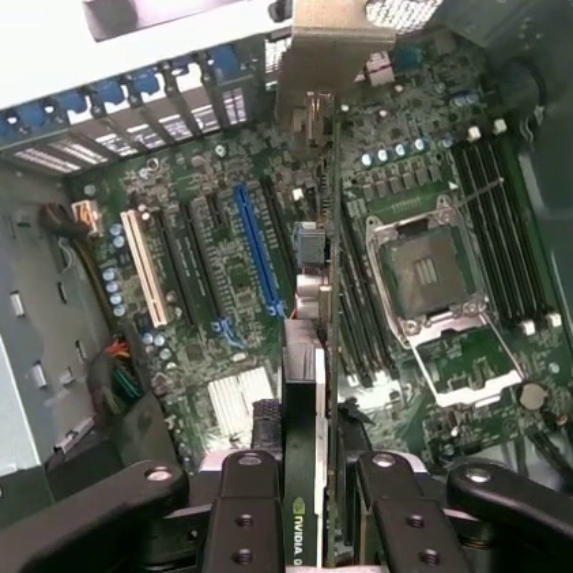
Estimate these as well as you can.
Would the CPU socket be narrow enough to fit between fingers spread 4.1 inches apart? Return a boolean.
True
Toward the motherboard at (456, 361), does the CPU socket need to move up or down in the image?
Down
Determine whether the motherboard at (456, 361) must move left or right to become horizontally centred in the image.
Left
